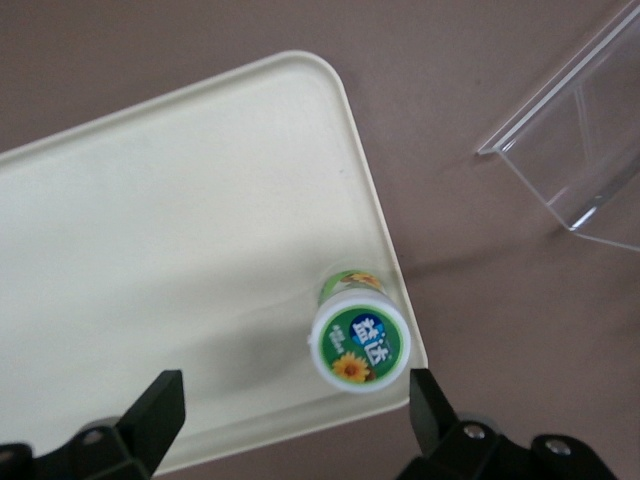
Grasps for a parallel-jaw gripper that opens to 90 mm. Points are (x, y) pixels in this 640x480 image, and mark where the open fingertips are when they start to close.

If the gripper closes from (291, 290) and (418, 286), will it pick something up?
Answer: Yes

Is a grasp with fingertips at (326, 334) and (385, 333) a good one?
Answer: No

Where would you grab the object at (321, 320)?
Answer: [[295, 335], [418, 317]]

